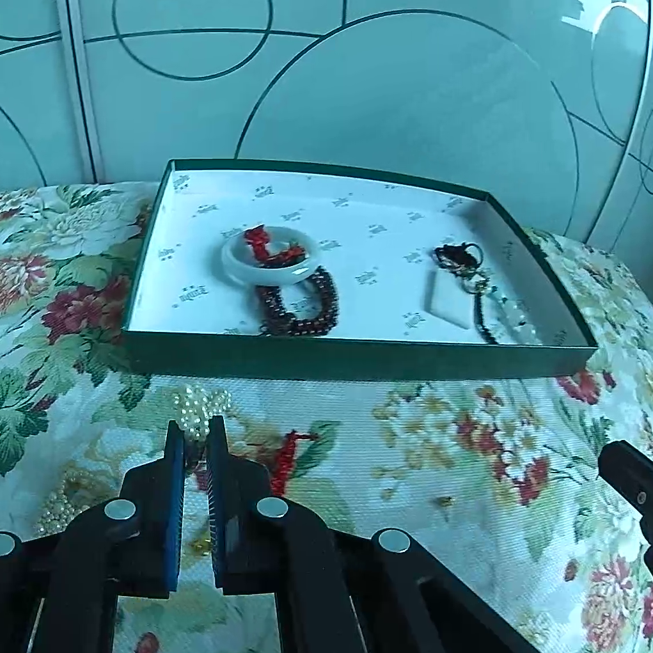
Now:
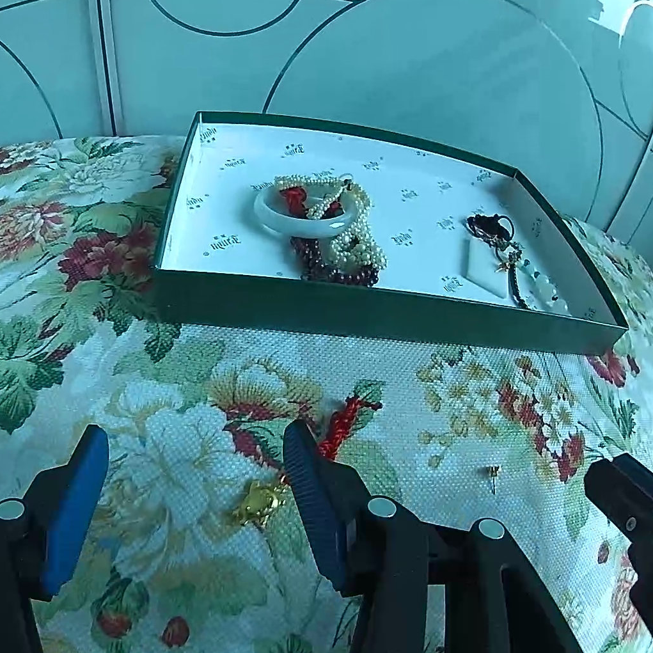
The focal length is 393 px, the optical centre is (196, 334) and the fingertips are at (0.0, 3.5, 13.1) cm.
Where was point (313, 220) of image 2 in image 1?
[275, 269]
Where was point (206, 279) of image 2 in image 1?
[169, 337]
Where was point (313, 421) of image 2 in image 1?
[268, 461]
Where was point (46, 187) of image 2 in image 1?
[30, 239]
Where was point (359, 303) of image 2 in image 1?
[315, 350]
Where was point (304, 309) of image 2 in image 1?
[263, 359]
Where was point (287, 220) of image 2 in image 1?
[251, 270]
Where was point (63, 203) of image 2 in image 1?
[46, 255]
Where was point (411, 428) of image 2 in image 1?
[365, 464]
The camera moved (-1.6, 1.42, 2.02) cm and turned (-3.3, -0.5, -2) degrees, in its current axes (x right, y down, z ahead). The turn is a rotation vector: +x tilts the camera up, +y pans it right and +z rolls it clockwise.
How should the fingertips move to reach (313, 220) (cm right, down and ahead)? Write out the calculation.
Match in image 1: (275, 269)
Lens distortion: too large to triangulate
Depth by eye ≈ 21.8 cm
Right of the camera ≈ 6.9 cm
Down from the camera ≈ -6.7 cm
From the fingertips = (right, down, depth) − fingertips = (6.9, -6.7, 21.8) − (0.0, 3.5, 13.1) = (6.9, -10.2, 8.7) cm
Between the fingers? no
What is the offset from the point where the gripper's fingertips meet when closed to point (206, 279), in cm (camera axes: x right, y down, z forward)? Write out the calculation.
Match in image 1: (169, 337)
Lens distortion: small
Corrected for the turn = (169, 337) rotated by (3.3, 0.5, 2) degrees = (173, 313)
Disparity in y = 313 − 279 = 34 px
Pixels from centre = 313 − 334 = -21 px
Depth = (focal length × move down − pixels from centre × move ahead) / disparity = (393 × 1.42 − (-21) × 2.02) / 34 = (558.06 − (-42.42)) / 34 = 600.48 / 34 = 17.7 cm
Right of the camera = (x − centre x) × depth / focal length = (206 − 196) × 17.7 / 393 = 0.5 cm
Down from the camera = (y − centre y) × depth / focal length = (279 − 334) × 17.7 / 393 = -2.5 cm
From the fingertips = (right, down, depth) − fingertips = (0.5, -2.5, 17.7) − (0.0, 3.5, 13.1) = (0.5, -6.0, 4.6) cm
Between the fingers? no
